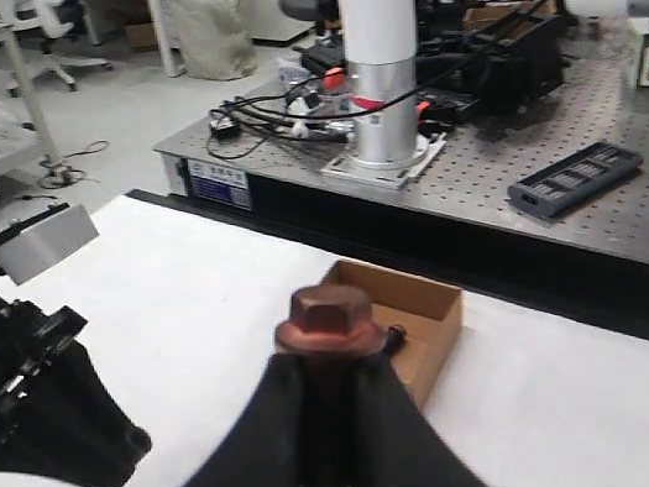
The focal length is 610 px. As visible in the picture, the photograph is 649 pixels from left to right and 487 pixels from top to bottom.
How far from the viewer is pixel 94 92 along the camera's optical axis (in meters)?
3.180

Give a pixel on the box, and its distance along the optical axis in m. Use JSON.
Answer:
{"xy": [418, 307], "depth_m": 0.672}

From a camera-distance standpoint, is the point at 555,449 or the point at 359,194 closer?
the point at 555,449

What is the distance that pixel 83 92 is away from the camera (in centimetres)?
319.8

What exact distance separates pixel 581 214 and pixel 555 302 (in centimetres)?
10.9

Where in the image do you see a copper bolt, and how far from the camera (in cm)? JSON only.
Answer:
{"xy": [322, 318], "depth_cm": 10.5}

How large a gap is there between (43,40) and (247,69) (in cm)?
117.2

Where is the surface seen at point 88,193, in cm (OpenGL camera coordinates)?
(-89.1, 19.0, -228.2)

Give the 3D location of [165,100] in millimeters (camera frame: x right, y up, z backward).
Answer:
(-794, 711, -2976)

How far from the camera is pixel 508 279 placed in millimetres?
728

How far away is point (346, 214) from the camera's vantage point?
0.825 m

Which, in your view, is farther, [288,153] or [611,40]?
[611,40]

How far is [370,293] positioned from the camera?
69.8 centimetres

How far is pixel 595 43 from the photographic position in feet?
3.805

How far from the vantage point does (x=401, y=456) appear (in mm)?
76

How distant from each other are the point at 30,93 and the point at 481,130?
6.403ft

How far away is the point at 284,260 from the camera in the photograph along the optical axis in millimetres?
784

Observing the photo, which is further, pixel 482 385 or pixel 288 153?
pixel 288 153

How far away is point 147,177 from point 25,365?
6.844 feet
